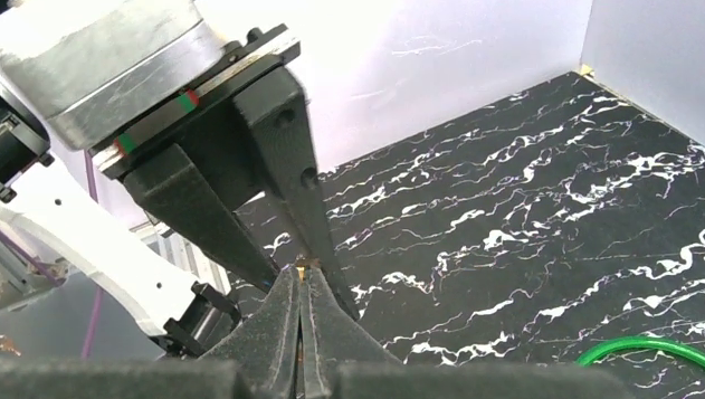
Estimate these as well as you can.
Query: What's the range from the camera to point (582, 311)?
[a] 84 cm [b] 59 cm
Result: [b]
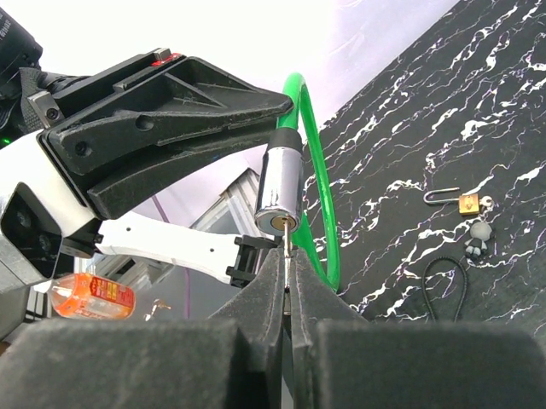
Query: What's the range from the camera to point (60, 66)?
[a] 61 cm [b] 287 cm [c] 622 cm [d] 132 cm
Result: [a]
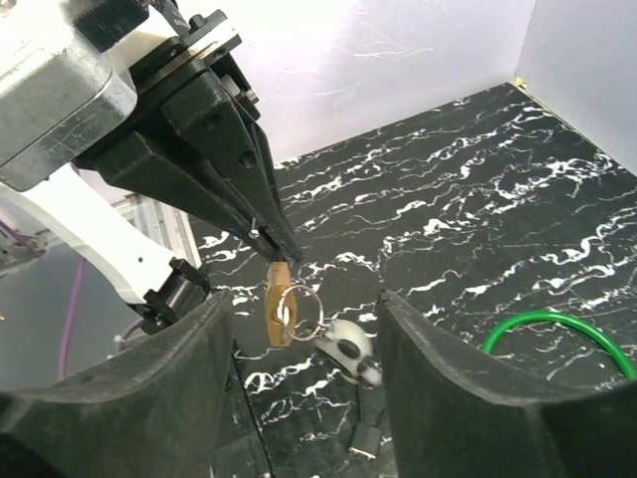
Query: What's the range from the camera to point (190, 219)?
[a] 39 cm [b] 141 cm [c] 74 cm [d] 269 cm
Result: [c]
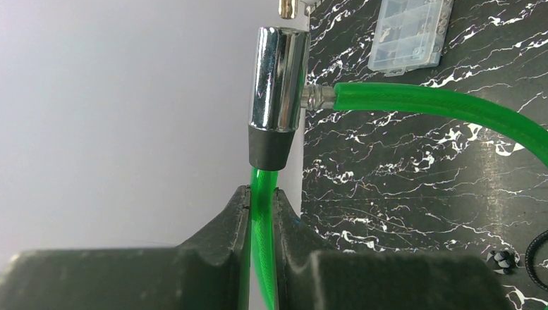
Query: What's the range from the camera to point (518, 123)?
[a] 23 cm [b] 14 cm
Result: [b]
